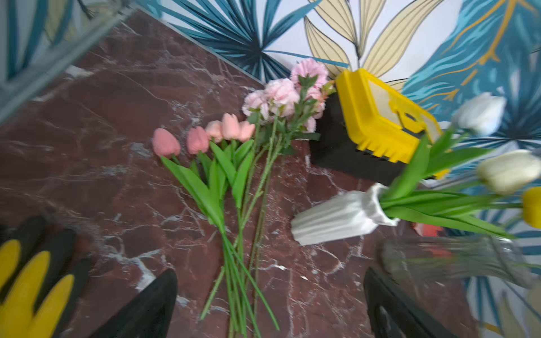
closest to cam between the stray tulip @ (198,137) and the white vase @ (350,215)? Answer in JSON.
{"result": "white vase"}
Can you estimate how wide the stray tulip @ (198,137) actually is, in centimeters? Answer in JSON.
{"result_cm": 3.6}
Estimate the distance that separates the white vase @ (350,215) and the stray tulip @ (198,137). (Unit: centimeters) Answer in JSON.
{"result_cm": 26.3}
